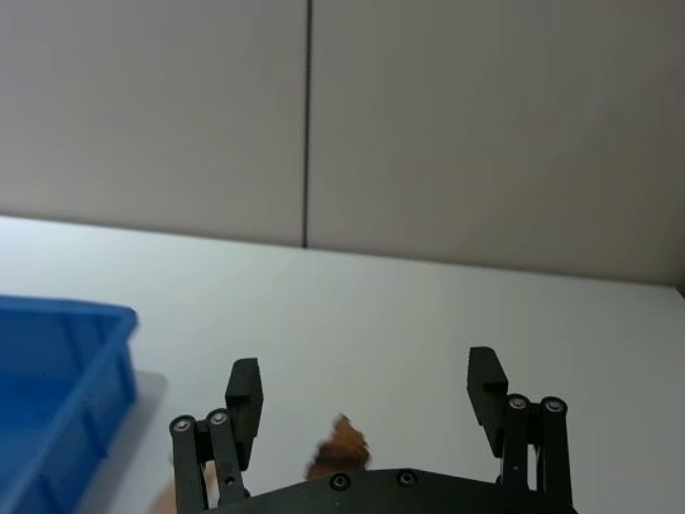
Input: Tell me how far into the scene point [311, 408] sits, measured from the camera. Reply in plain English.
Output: Roughly 38.0cm.
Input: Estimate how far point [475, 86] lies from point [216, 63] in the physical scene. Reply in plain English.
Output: Best guess: 25.2cm.
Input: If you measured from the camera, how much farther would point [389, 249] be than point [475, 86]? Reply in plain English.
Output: 10.7cm behind.
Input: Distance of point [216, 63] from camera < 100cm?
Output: Yep.
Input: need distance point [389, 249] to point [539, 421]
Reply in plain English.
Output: My estimate is 42.4cm.
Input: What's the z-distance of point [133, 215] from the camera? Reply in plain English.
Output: Around 58.7cm.
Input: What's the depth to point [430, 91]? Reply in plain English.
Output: The depth is 46.9cm.
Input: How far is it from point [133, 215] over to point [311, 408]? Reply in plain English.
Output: Around 34.5cm.
